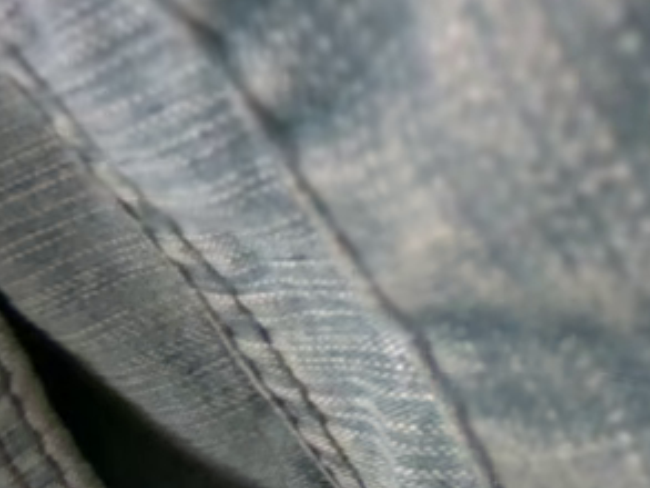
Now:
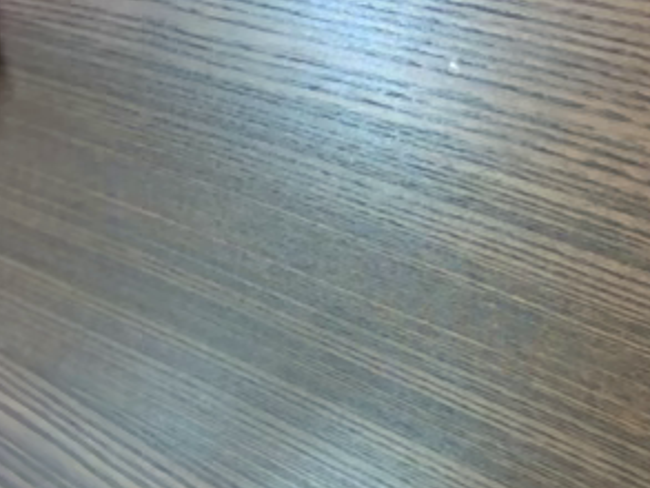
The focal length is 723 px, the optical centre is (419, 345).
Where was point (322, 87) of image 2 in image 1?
out of view
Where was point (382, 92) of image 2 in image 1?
out of view
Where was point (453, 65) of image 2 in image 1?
out of view
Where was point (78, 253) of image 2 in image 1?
out of view
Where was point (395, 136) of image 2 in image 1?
out of view
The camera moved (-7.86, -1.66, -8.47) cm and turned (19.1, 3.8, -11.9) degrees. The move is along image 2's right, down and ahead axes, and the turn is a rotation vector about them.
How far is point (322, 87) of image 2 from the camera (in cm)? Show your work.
Match in image 1: out of view, so can't triangulate
Estimated depth ≈ 19.4 cm
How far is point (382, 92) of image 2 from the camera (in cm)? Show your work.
Match in image 1: out of view, so can't triangulate
Estimated depth ≈ 18.7 cm
